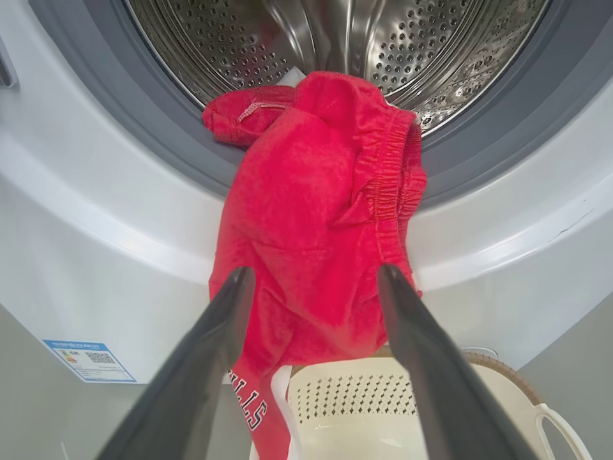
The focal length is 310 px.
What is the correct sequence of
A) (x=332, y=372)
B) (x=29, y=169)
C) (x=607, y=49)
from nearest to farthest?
(x=607, y=49) < (x=29, y=169) < (x=332, y=372)

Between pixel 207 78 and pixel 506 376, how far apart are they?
1.865 ft

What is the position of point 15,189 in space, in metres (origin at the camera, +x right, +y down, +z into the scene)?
(-0.200, -0.028, 0.210)

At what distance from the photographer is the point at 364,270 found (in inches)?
8.13

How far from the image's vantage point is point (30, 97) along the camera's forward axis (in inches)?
7.14

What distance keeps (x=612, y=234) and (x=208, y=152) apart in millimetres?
321

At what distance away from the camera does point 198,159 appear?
0.219 m

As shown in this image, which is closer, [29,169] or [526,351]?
[29,169]

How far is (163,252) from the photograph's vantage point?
0.265m

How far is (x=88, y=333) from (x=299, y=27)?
48.7 cm

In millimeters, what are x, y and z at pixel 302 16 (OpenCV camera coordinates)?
(-6, -310, 438)

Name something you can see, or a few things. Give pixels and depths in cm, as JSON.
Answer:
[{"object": "clothes", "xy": [315, 211], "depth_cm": 19.8}, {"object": "blue label", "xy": [89, 358], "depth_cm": 39.5}, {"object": "steel drum", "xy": [352, 38], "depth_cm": 45.4}]

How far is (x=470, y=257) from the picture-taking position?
10.45 inches

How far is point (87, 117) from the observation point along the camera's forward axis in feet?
0.627

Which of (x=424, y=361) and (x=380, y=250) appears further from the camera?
(x=380, y=250)

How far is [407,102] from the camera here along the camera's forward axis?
0.503m

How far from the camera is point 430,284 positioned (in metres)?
0.279

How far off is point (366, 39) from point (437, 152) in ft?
1.006
